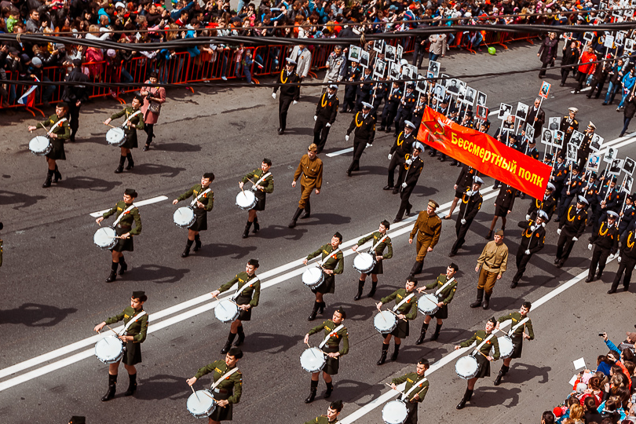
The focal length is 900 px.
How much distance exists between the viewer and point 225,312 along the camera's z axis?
15395 mm

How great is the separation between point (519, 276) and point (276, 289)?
18.9 feet

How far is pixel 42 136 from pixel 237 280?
6002 mm

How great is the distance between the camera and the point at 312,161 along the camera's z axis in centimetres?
2023

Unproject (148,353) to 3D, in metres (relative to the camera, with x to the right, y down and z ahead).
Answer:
(-2.97, 2.49, 15.77)

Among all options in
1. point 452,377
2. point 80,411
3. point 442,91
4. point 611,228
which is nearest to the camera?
point 80,411

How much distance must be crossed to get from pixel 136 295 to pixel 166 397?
1856 millimetres

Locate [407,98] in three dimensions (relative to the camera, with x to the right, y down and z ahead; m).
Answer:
(2.55, -3.22, 25.68)

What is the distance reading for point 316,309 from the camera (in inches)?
691

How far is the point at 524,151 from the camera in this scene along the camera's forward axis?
80.6 feet

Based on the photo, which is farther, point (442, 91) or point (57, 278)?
point (442, 91)

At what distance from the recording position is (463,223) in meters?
21.1

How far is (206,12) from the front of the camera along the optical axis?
27.3 m

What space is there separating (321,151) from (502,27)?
15.0m

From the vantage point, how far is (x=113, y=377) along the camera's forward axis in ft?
47.0

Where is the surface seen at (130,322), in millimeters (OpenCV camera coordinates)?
(-2964, 1746, 14208)

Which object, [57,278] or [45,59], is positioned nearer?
[57,278]

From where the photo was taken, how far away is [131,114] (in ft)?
67.4

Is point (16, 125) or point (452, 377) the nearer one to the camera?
point (452, 377)

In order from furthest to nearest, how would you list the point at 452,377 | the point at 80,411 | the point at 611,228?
the point at 611,228 → the point at 452,377 → the point at 80,411

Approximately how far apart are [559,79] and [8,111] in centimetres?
2164

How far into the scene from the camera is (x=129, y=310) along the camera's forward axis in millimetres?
14312

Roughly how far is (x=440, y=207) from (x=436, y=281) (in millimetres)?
5711
